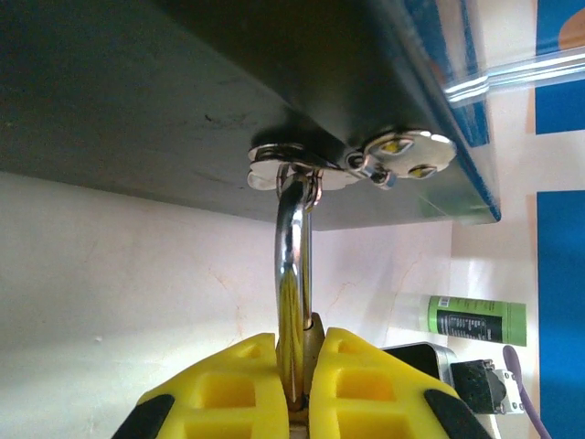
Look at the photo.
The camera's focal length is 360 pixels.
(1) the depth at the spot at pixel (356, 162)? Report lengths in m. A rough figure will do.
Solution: 0.07 m
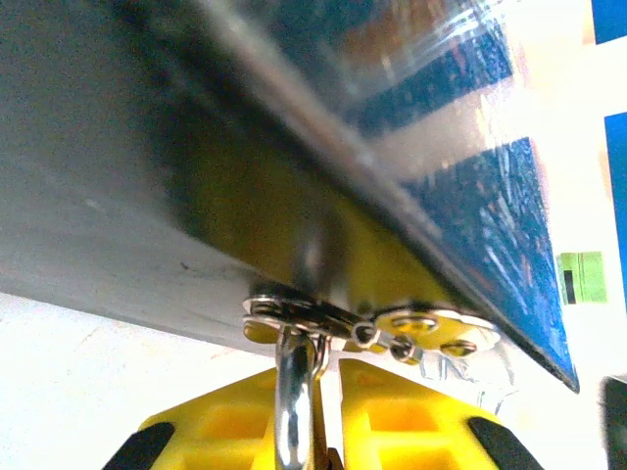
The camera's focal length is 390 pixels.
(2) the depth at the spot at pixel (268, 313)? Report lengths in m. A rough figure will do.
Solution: 0.07 m
